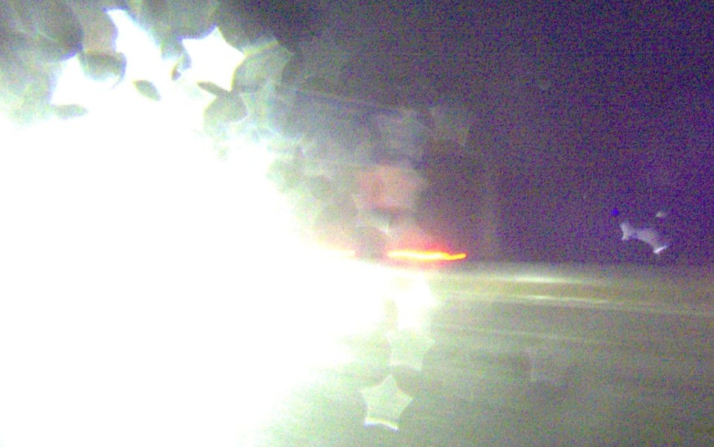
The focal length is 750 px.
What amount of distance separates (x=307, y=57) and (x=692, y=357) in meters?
7.53

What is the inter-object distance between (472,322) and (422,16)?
10502 mm

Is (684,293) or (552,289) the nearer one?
(684,293)

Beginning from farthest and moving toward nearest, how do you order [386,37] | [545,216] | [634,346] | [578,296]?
[545,216], [578,296], [634,346], [386,37]

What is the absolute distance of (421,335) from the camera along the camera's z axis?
35.8 feet

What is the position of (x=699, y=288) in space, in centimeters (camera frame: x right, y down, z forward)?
(650, 120, 1349)

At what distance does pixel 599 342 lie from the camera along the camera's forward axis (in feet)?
31.9

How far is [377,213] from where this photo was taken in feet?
135

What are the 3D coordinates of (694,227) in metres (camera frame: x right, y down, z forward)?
(34.71, 0.42, 73.04)

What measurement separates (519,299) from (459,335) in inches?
228

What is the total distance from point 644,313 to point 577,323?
6.65 feet

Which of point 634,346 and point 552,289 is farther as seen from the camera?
point 552,289

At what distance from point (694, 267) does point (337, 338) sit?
7268 millimetres

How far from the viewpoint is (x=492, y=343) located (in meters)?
10.1

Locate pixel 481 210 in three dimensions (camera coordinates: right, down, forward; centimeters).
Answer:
(850, -83, 4931)

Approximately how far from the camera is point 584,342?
32.0 ft

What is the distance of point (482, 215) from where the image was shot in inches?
1942

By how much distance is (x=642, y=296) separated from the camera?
559 inches

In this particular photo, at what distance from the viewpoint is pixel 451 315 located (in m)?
13.5

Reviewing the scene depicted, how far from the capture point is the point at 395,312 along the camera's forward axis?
46.0 ft

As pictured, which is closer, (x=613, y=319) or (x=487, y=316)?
(x=613, y=319)

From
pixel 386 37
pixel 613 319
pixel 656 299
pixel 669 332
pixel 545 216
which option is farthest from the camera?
pixel 545 216

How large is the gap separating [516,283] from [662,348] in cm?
761
